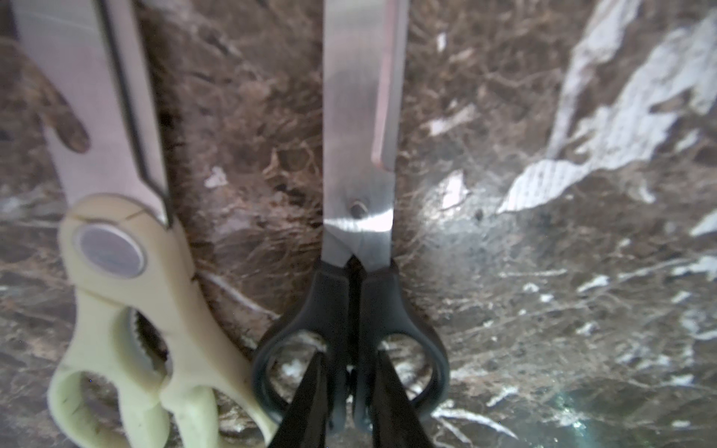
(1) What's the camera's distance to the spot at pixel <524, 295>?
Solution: 3.1 inches.
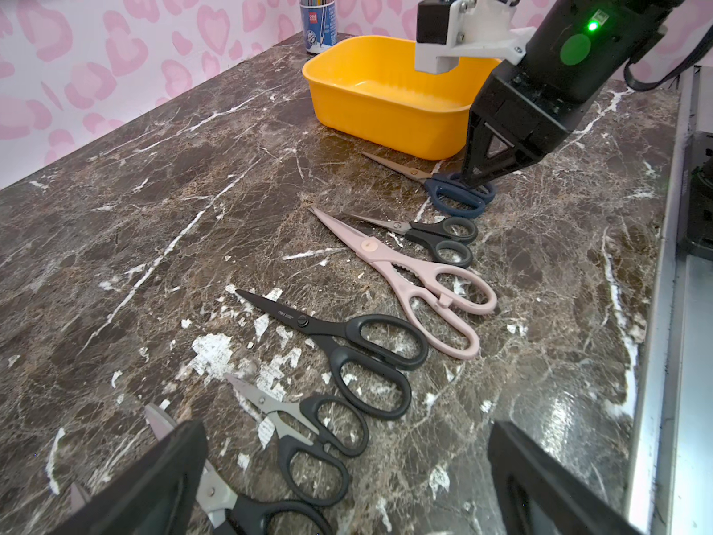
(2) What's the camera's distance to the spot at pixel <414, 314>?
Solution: 9.7 inches.
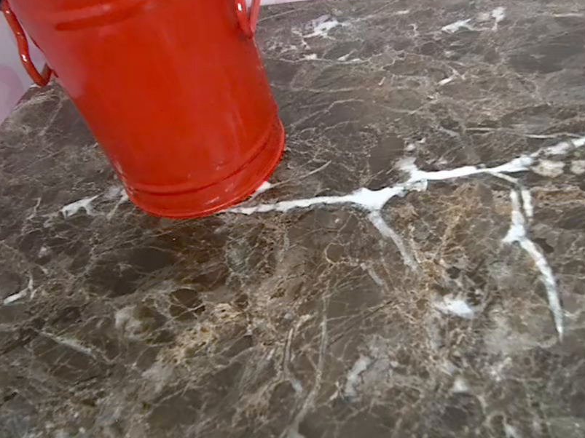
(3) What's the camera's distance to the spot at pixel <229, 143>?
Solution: 9.4 inches.
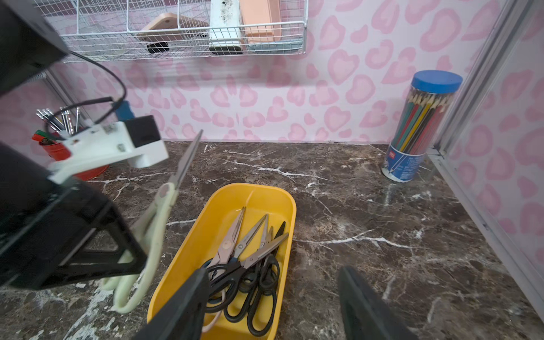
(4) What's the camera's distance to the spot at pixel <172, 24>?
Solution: 13.8 inches.
